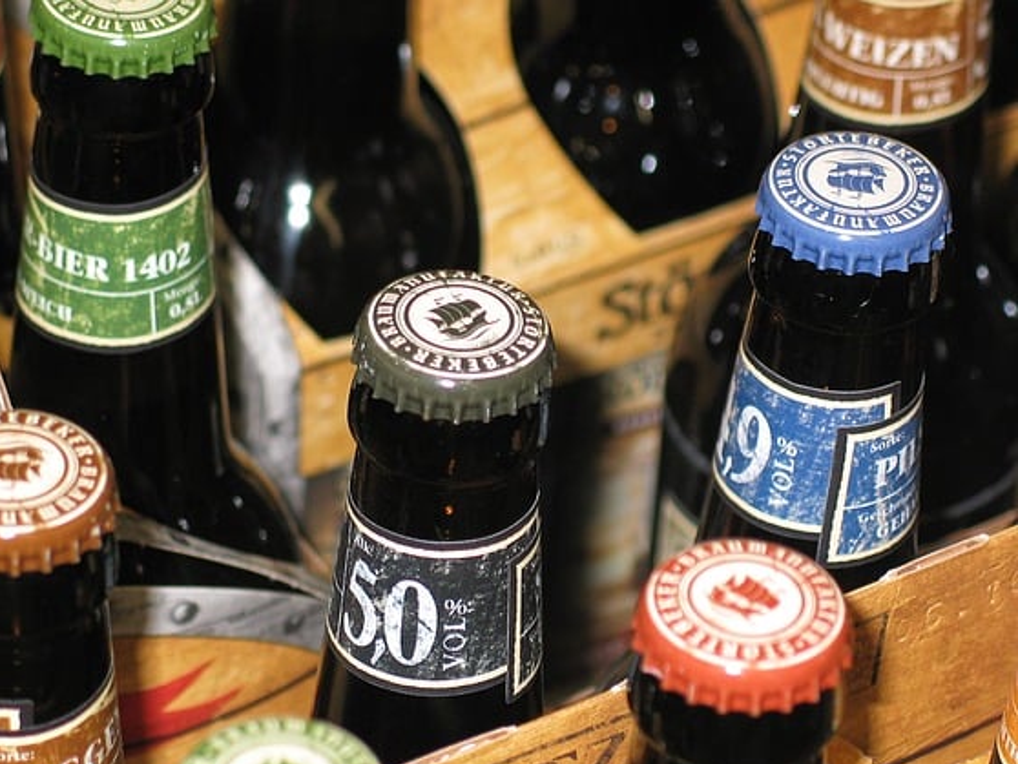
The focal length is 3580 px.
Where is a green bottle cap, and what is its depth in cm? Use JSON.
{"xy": [453, 347], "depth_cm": 56.2}
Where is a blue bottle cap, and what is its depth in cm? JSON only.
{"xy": [854, 203], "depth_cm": 59.2}
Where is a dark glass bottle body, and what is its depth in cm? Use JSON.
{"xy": [170, 371], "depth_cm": 64.7}
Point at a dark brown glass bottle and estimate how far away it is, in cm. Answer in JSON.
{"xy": [438, 516], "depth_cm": 56.9}
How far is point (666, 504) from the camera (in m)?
0.74
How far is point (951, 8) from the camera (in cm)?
69.0
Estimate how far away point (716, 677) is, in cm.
51.3
